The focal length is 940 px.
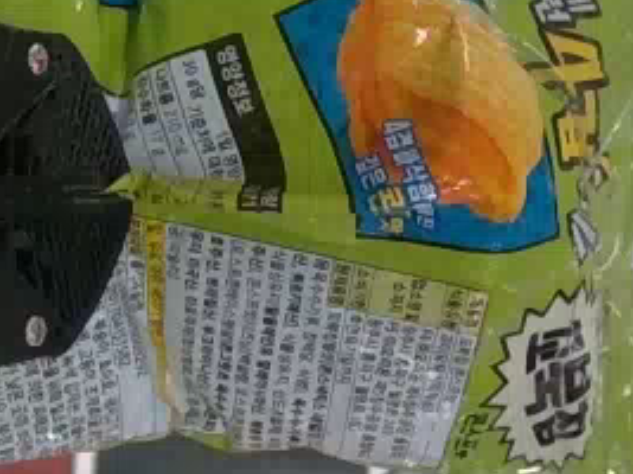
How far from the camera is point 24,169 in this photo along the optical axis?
0.145m

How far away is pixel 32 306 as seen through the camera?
14.2 cm

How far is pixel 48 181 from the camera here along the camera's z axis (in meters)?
0.148

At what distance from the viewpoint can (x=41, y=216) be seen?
5.71 inches

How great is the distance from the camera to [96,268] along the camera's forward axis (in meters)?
0.154
